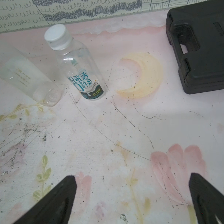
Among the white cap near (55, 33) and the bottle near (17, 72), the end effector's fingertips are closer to the white cap.
